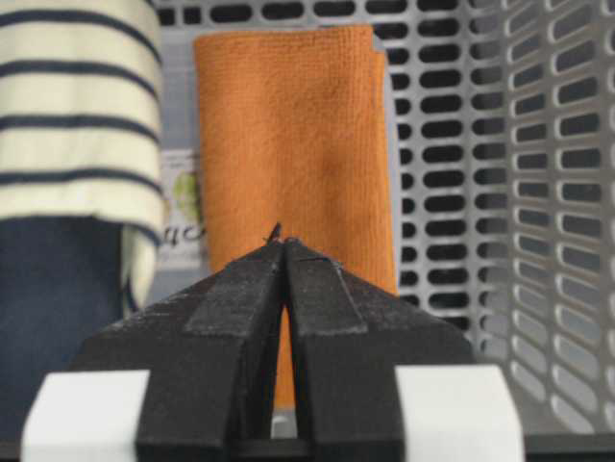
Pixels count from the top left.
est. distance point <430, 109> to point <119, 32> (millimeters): 149
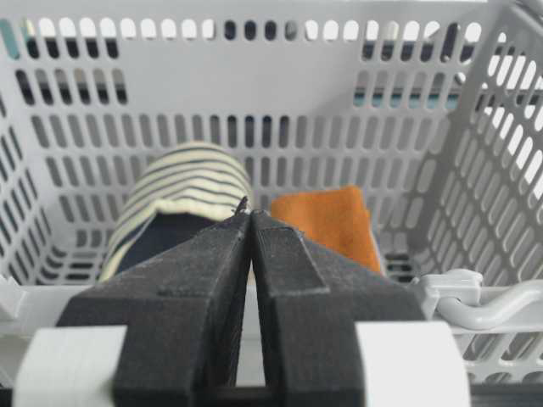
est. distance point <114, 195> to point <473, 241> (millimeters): 338
